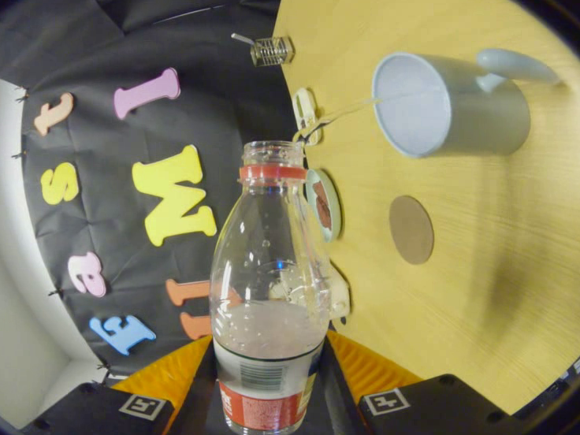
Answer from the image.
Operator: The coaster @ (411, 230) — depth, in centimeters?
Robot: 31.4cm.
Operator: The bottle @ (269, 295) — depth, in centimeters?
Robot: 9.5cm.
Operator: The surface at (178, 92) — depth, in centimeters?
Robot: 76.2cm.
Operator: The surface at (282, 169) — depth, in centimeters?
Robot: 10.4cm.
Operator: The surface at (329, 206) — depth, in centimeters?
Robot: 56.8cm.
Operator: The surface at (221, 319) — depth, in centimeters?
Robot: 9.9cm.
